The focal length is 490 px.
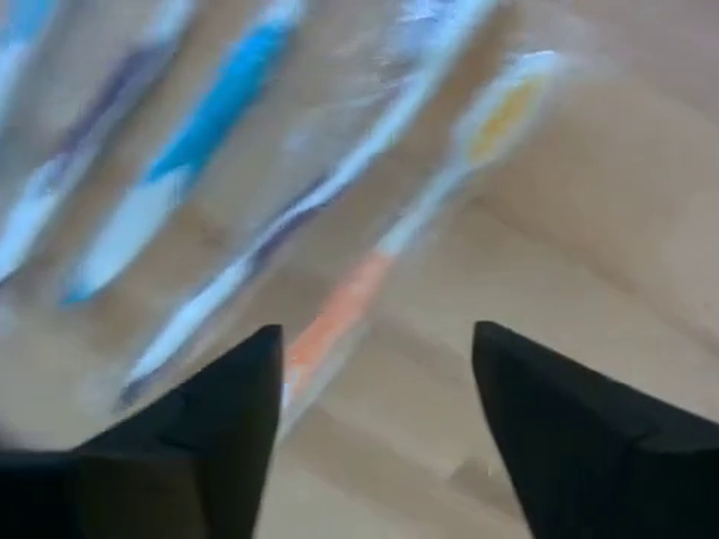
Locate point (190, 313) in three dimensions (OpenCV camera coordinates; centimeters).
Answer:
(-6.0, 1.6, 17.2)

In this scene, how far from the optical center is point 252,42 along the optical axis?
0.141 metres

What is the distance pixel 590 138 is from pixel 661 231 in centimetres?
3.4

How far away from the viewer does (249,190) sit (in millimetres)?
158

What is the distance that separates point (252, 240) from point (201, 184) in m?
0.025

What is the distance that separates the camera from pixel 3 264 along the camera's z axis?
0.176 m

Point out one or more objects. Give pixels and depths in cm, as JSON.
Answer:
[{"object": "orange-handled brush", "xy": [360, 300], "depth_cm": 16.2}]

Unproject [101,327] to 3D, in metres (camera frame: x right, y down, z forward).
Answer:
(-0.099, 0.022, 0.182)

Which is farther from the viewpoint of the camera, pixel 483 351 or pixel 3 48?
pixel 3 48

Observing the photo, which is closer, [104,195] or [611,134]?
[611,134]

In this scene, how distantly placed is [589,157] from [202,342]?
0.140 meters

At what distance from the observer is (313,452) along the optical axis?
18.3 cm

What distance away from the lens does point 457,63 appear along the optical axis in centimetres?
13.8

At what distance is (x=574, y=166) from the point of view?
142 mm

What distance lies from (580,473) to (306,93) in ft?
0.400

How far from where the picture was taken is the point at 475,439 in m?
0.170

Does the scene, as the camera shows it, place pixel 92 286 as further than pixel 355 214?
Yes

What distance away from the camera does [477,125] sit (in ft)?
0.465
